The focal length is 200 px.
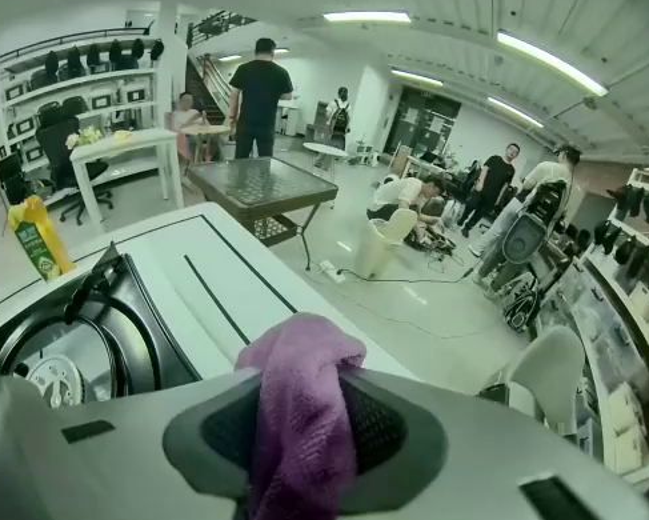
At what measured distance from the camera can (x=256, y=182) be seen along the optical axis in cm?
93.4

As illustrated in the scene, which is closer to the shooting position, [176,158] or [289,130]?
[176,158]

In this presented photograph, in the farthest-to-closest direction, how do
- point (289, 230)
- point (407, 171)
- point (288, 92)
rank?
point (407, 171)
point (288, 92)
point (289, 230)

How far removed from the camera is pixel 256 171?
105.8 centimetres

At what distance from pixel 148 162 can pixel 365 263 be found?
3.337m

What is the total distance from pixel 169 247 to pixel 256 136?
6.659ft

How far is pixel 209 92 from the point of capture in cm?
444.8

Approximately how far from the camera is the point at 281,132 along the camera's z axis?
4911 mm

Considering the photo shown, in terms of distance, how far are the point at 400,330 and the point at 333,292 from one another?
1.760 ft

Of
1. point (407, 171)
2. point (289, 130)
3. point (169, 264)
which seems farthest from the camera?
point (289, 130)

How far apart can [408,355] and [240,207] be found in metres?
1.277

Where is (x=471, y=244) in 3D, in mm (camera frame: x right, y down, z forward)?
(2206, -241, 2701)

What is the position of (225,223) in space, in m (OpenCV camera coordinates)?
(-0.198, -0.075, 0.375)

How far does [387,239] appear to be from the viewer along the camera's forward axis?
1.334 meters

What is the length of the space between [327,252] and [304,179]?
31.02 inches

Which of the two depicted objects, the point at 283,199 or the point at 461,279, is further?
the point at 461,279

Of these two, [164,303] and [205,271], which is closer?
[164,303]

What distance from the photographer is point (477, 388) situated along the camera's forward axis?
1084 millimetres

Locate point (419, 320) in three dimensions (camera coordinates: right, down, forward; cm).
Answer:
(71.9, 45.2, 142.4)

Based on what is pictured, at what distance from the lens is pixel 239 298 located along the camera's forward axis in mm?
255

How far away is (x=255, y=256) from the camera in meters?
0.322

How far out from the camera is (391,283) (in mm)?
1658

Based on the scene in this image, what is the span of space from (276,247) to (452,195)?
421.5 cm
